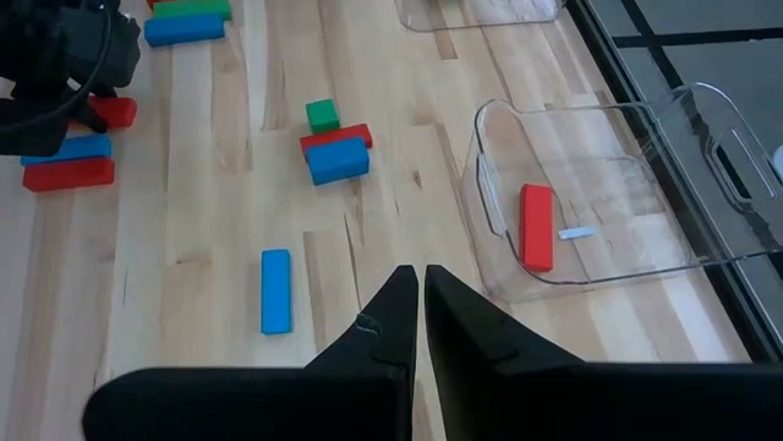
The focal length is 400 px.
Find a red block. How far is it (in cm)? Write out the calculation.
Location: (536, 228)
Opposite edges: (520, 227), (553, 228)
Span in pixels = sqrt((553 - 520)**2 + (228 - 227)**2) = 33 px
Real span ~ 3.3 cm
Distance from the camera = focal length * real span / span in pixels = 400 * 3.3 / 33 = 40.0 cm
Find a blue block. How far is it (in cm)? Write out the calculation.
Location: (338, 159)
Opposite edges: (310, 167), (367, 154)
Span in pixels = sqrt((367 - 310)**2 + (167 - 154)**2) = 58 px
Real span ~ 5.9 cm
Distance from the camera = focal length * real span / span in pixels = 400 * 5.9 / 58 = 40.7 cm
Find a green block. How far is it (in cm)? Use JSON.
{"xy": [322, 112], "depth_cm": 42.3}
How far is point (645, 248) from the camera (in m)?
0.414
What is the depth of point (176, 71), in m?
0.468
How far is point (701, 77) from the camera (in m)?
1.718
